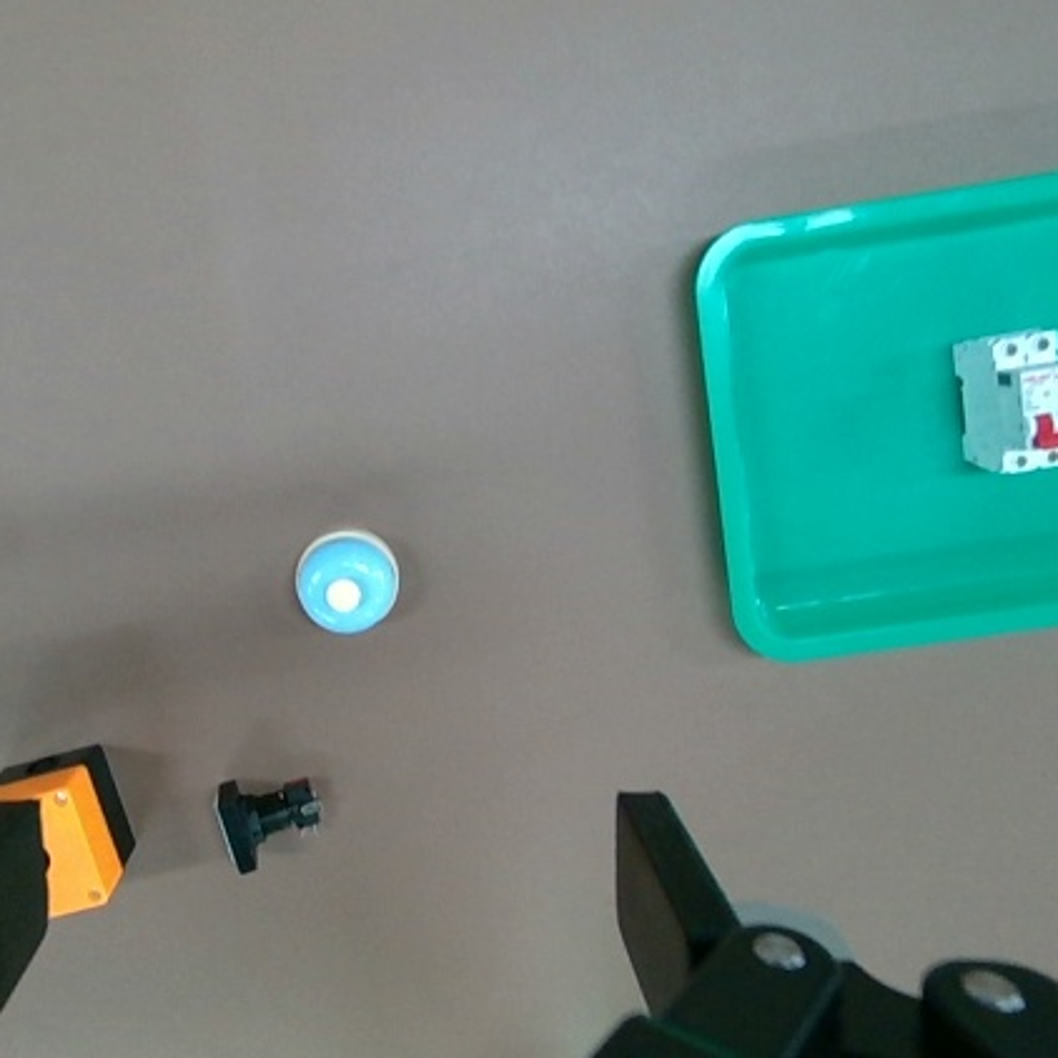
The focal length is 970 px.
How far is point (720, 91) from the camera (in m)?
0.564
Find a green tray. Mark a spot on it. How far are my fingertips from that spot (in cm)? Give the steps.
Where the fingertips would meet: pixel (330, 813), depth: about 16.4 cm
Green tray: pixel (871, 542), depth: about 60.0 cm
Forward = object depth - fingertip depth = 60.0 - 16.4 = 43.6 cm
Right of the fingertips: about 30.7 cm
Down from the fingertips: about -0.8 cm
Distance = sqrt(forward^2 + right^2 + down^2) = sqrt(43.6^2 + 30.7^2 + (-0.8)^2) = 53.3 cm
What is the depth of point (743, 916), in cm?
64.1
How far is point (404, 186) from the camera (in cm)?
57.8
